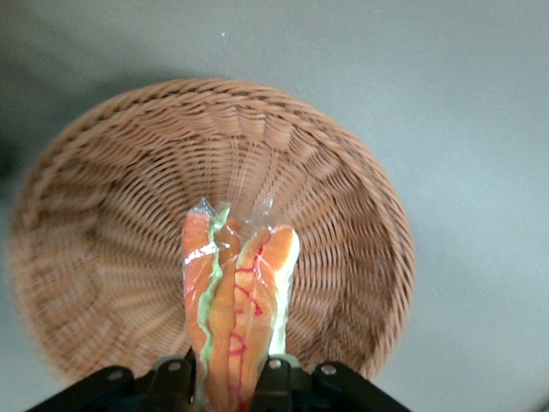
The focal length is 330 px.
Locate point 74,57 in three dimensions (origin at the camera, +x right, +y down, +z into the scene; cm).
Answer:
(-15.0, -11.3, 24.5)

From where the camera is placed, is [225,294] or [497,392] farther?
[497,392]

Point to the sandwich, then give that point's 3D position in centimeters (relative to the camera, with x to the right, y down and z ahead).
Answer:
(236, 309), at (-1.6, 4.0, 13.3)

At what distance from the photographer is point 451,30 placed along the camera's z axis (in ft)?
0.820

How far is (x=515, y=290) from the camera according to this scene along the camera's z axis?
31.4 centimetres

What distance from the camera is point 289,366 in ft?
0.379

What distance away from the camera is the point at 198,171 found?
25.7 centimetres

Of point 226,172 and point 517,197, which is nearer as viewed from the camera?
point 226,172

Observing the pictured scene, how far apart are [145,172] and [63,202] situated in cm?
5.9

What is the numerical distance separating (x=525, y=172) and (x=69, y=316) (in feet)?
1.306

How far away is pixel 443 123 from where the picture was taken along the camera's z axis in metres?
0.268

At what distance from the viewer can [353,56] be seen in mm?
252

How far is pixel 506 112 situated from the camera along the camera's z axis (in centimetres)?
26.8

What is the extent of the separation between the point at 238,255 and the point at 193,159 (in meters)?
0.126

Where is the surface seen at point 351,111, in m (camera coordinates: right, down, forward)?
(0.059, -0.078, 0.263)

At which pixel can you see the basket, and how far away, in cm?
(103, 215), 26.5 cm

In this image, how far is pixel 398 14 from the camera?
246 millimetres

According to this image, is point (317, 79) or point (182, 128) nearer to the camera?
point (182, 128)

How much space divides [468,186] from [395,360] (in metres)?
0.184
